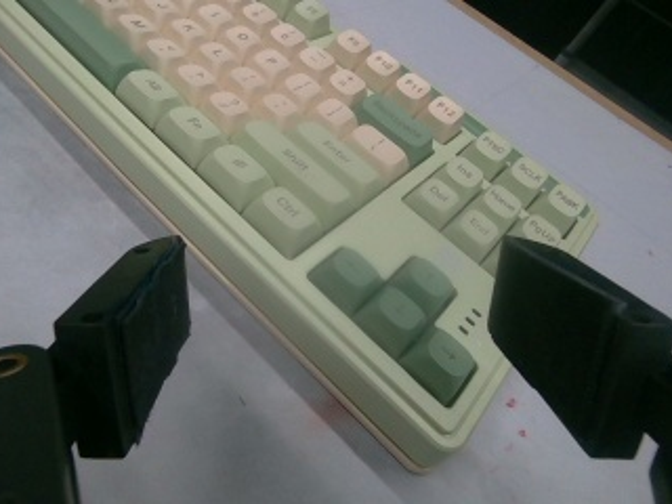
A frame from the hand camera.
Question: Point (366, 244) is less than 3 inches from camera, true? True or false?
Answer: False.

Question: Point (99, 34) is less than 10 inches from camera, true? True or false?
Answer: True.

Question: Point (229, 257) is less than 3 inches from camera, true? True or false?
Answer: False.

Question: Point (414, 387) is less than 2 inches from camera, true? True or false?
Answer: False.

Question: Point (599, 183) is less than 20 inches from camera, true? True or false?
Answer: True.

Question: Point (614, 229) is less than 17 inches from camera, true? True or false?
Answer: True.

